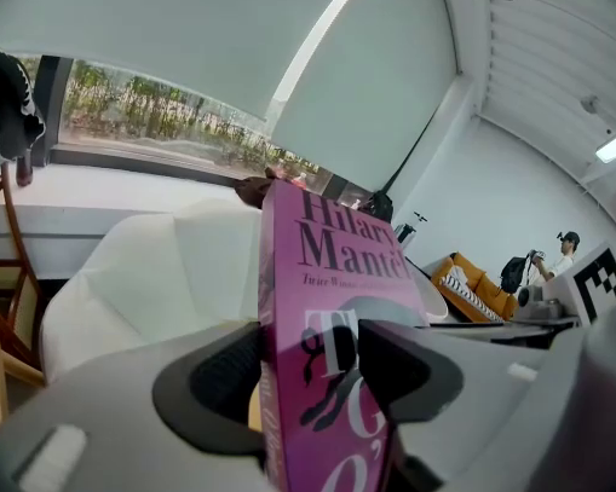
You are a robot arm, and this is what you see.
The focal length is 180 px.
Work out whether the book at (329, 329) or the spot at pixel (475, 250) is the more distant one.
a: the spot at pixel (475, 250)
b: the book at (329, 329)
a
Report the depth value at the spot at pixel (435, 173).
a: 218.1 centimetres
b: 141.4 centimetres
a
How long would a straight line from the book at (329, 329) to the spot at pixel (280, 291) be?
a: 19.5 centimetres
b: 6.3 centimetres
c: 3.6 centimetres
d: 11.1 centimetres
c
Okay, how far behind the spot at pixel (280, 291) does the spot at pixel (274, 150) sit?
a: 89.7 centimetres
b: 41.2 centimetres
a
quick check: the spot at pixel (200, 96) or the spot at pixel (402, 165) closer to cam?
a: the spot at pixel (402, 165)
b: the spot at pixel (200, 96)
b
The spot at pixel (234, 219) — depth?
a: 25.3 centimetres
b: 11.8 centimetres
c: 54.4 centimetres
c
